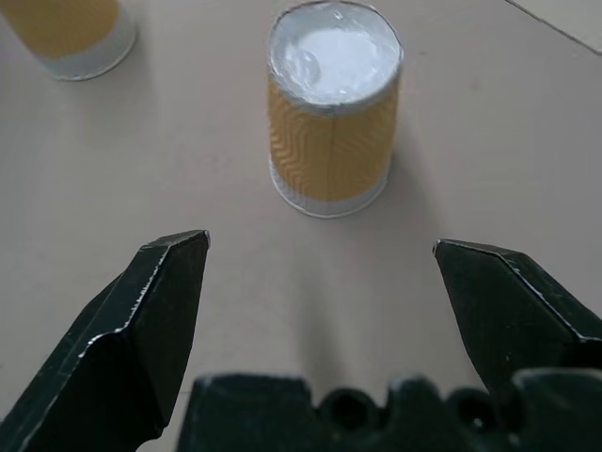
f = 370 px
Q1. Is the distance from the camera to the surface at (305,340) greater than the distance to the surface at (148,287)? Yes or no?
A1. yes

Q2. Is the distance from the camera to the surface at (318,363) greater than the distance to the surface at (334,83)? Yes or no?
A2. yes

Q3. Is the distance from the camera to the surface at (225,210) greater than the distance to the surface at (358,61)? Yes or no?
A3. yes

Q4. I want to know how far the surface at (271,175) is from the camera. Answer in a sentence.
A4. The surface at (271,175) sits about 0.222m away.

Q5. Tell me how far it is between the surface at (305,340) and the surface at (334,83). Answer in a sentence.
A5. It's about 0.121m.

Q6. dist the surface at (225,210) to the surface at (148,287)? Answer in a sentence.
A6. It comes to 0.154m.

